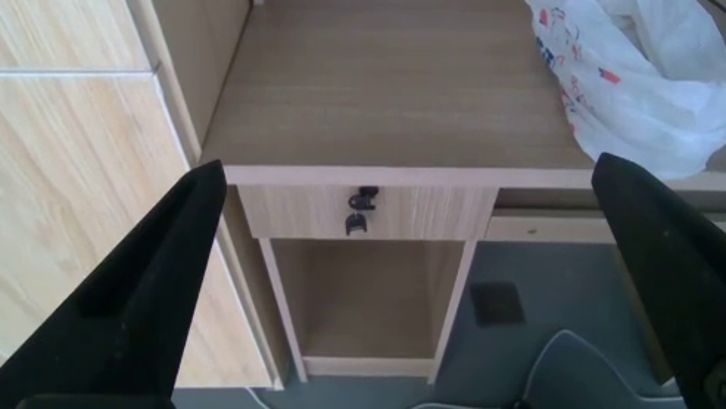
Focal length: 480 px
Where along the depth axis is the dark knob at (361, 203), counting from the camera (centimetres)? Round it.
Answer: 52 centimetres.
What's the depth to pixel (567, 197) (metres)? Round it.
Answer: 0.57 metres.
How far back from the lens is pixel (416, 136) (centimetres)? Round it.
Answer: 52 centimetres.
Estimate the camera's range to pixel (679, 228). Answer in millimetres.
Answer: 97 millimetres.
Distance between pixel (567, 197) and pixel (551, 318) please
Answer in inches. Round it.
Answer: 25 inches.
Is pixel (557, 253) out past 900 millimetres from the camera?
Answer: Yes.
